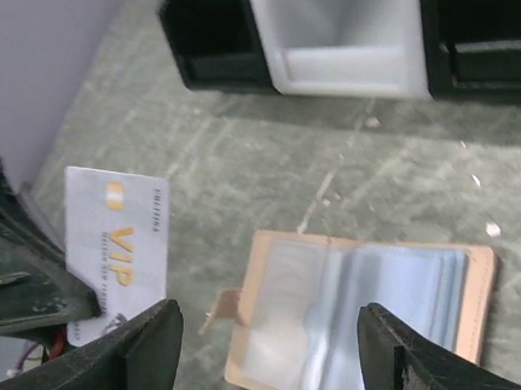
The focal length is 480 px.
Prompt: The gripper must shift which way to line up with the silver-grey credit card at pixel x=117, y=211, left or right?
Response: I'd say left.

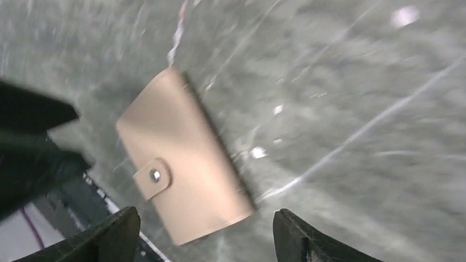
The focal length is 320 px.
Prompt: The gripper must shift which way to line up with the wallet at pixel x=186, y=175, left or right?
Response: I'd say left.

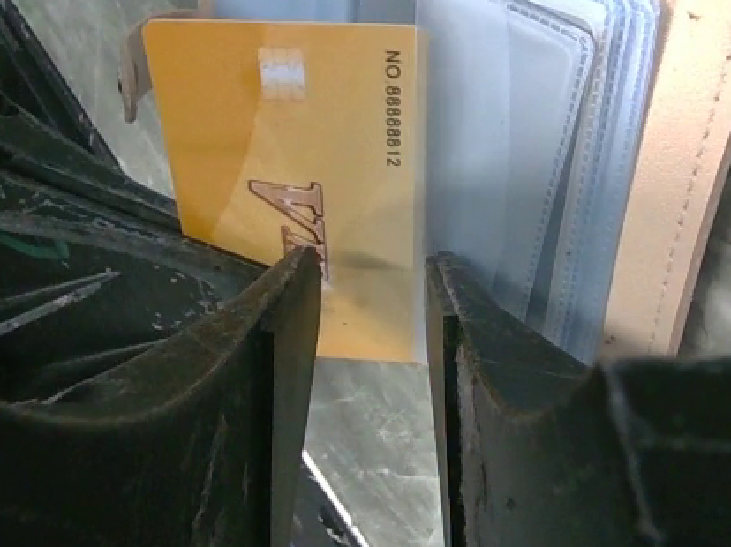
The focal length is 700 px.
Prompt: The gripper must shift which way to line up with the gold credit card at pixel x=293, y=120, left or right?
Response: I'd say left.

